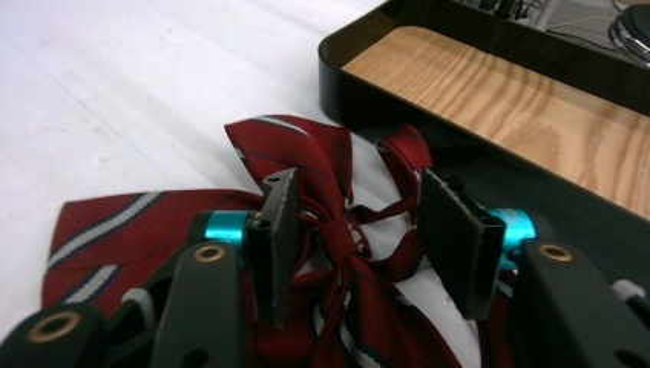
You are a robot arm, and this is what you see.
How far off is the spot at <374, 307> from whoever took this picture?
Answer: 3.5 inches
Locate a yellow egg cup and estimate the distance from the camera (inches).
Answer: I'd need a view that shows the yellow egg cup, and this one doesn't.
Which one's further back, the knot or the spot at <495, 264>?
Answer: The knot
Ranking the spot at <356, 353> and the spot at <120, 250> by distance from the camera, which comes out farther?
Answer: The spot at <120, 250>
